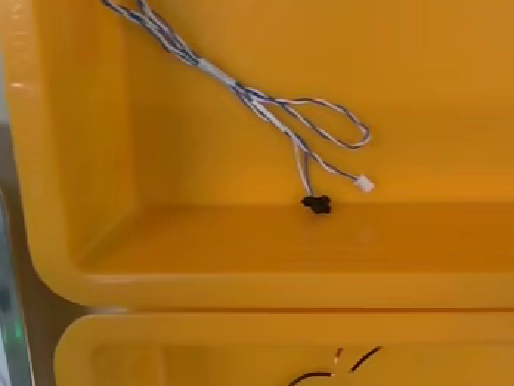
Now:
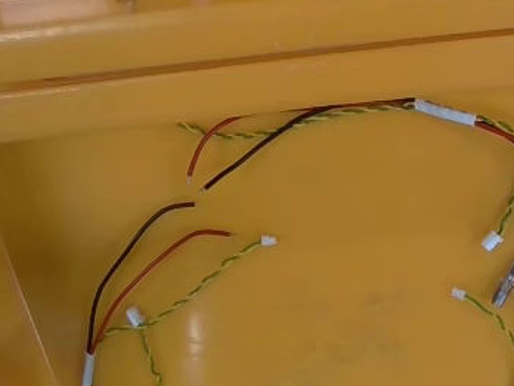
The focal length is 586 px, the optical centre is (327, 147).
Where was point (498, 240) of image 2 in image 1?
out of view
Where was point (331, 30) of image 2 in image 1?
[490, 296]
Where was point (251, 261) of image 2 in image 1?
out of view
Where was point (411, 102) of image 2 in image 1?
out of view
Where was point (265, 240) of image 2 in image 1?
out of view
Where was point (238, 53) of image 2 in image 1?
[422, 305]
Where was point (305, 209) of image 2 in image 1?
out of view
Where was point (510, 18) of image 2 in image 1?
out of view
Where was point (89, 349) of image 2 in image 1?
out of view
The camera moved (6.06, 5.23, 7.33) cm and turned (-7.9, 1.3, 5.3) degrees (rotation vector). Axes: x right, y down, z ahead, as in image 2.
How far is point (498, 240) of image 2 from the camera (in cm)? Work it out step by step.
Same point in image 1: out of view, so can't triangulate
Depth: about 25.1 cm
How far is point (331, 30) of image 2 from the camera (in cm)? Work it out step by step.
Same point in image 1: (490, 296)
Lens distortion: small
Corrected for the turn = (490, 296) rotated by (7.9, -1.3, -5.3) degrees = (481, 197)
Shift in y = 197 - 30 = 167 px
Pixels from centre = 197 - 147 = 50 px
Depth = (focal length * move down - pixels from centre * move ahead) / shift = (586 * 5.23 - 50 * 7.33) / 167 = (3064.78 - 366.5) / 167 = 2698.28 / 167 = 16.2 cm
